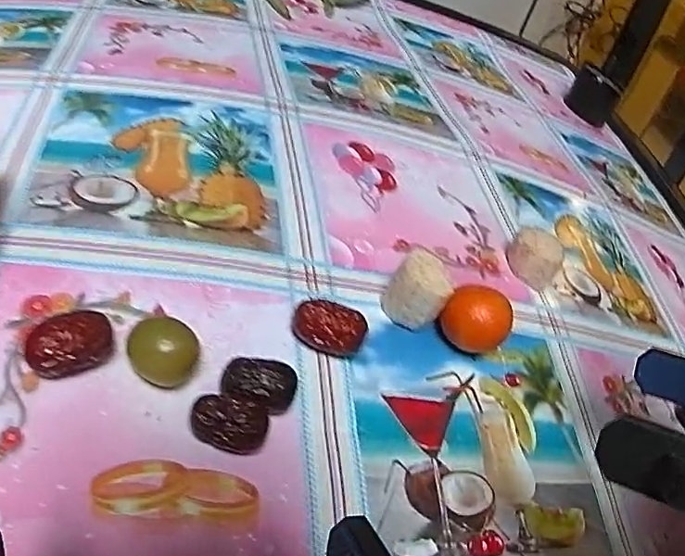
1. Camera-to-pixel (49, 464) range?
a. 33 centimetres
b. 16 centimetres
b
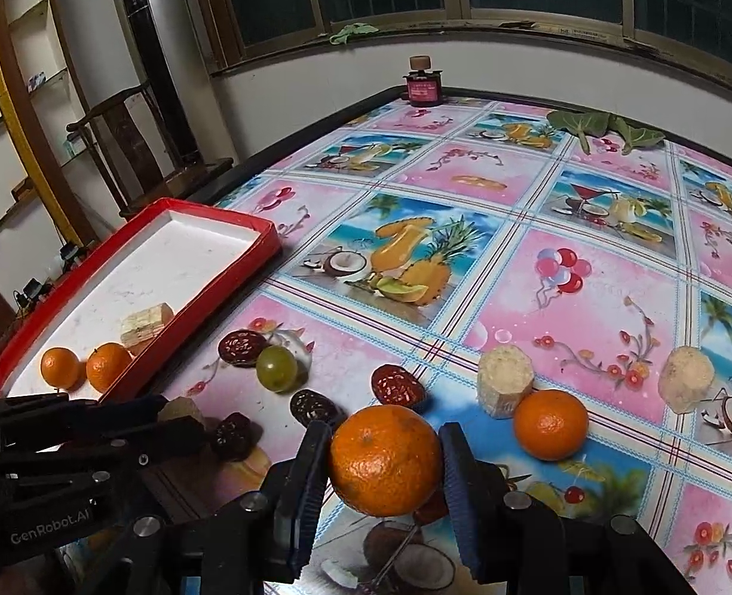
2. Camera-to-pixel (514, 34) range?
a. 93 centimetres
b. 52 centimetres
a
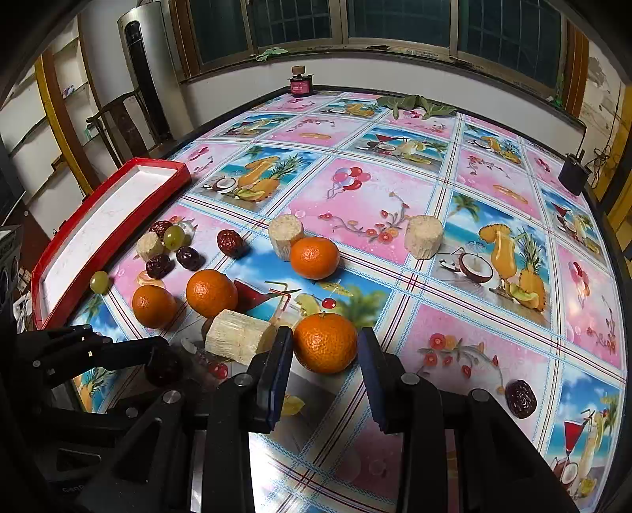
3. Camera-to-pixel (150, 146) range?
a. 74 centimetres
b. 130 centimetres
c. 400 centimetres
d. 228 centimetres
b
